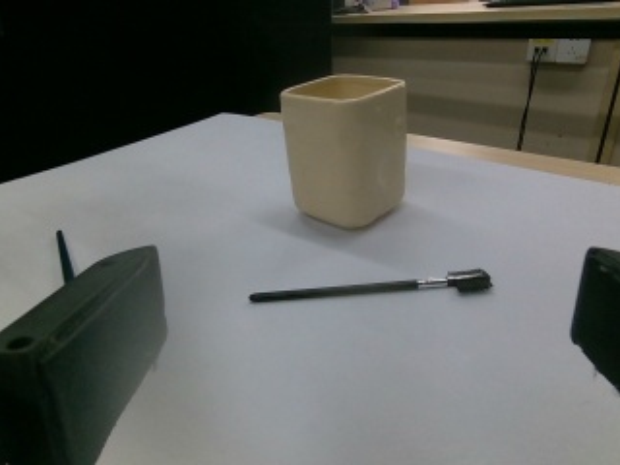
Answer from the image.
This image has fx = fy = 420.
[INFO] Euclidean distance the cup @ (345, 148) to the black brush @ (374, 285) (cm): 10
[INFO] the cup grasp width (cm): 10
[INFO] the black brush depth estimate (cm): 28
